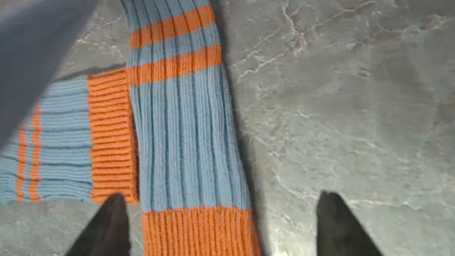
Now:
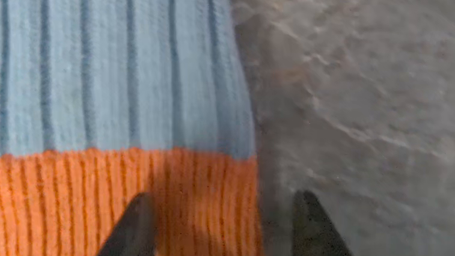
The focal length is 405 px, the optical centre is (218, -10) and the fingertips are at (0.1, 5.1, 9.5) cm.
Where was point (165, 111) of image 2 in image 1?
[211, 185]
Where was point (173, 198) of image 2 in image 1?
[217, 235]
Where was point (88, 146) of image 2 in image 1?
[184, 206]
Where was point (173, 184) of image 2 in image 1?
[217, 227]
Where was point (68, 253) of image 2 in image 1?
out of view
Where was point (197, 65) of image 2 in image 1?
[221, 159]
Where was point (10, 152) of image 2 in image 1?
[154, 208]
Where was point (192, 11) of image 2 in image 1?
[218, 132]
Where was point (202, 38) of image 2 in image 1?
[222, 145]
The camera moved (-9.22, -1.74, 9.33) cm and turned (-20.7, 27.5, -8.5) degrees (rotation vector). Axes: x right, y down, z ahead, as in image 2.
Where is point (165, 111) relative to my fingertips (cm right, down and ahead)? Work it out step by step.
Match in image 1: (211, 185)
Lens distortion: small
Without the rotation = (211, 185) rotated by (20.7, -27.5, 8.5) degrees = (-12, 20)
Shift in x = -12 − 165 = -177 px
Pixels from centre = -12 − 218 = -230 px
Depth = (focal length × move right − pixels from centre × move ahead) ÷ shift = (405 × (-9.22) − (-230) × 9.33) ÷ (-177) = (-3734.1 − (-2145.9)) ÷ (-177) = -1588.2 ÷ (-177) = 9.0 cm
Right of the camera ≈ -1.2 cm
Down from the camera ≈ 2.5 cm
From the fingertips = (right, down, depth) − fingertips = (-1.2, 2.5, 9.0) − (0.1, 5.1, 9.5) = (-1.3, -2.6, -0.5) cm
Between the fingers? no
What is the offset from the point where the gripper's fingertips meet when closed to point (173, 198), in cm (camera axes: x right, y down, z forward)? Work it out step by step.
Match in image 1: (217, 235)
Lens distortion: small
Without the rotation = (217, 235) rotated by (20.7, -27.5, 8.5) degrees = (-7, 65)
Shift in x = -7 − 173 = -180 px
Pixels from centre = -7 − 218 = -225 px
Depth = (focal length × move right − pixels from centre × move ahead) ÷ shift = (405 × (-9.22) − (-225) × 9.33) ÷ (-180) = (-3734.1 − (-2099.25)) ÷ (-180) = -1634.85 ÷ (-180) = 9.1 cm
Right of the camera ≈ -1.0 cm
Down from the camera ≈ 4.4 cm
From the fingertips = (right, down, depth) − fingertips = (-1.0, 4.4, 9.1) − (0.1, 5.1, 9.5) = (-1.1, -0.7, -0.4) cm
Between the fingers? yes
